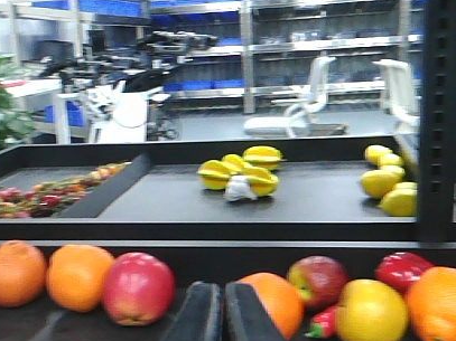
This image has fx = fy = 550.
Before I do anything, I need to know how wide the red apple is.
Options: 14 in | 27 in | 4 in | 7 in
4 in
